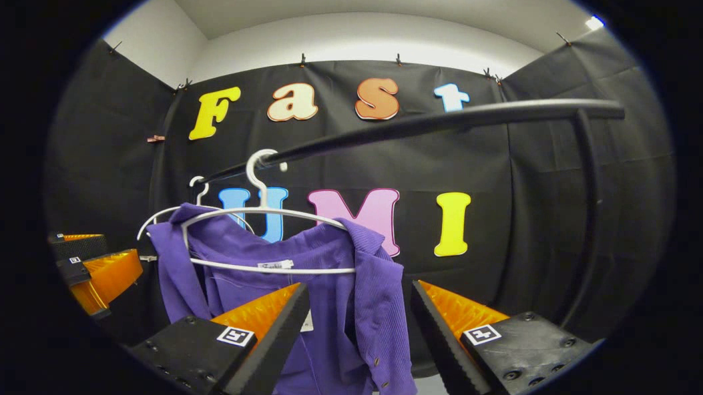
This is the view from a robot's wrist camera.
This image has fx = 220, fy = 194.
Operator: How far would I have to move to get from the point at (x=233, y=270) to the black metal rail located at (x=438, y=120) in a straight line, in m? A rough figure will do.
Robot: 0.34 metres
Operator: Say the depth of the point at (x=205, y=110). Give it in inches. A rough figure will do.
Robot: 32 inches
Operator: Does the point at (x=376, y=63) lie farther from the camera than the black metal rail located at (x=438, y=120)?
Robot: yes
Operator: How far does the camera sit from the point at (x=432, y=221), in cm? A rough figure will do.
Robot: 78 centimetres
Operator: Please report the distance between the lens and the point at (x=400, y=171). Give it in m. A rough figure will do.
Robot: 0.82 metres
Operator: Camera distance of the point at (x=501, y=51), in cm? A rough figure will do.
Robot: 118 centimetres
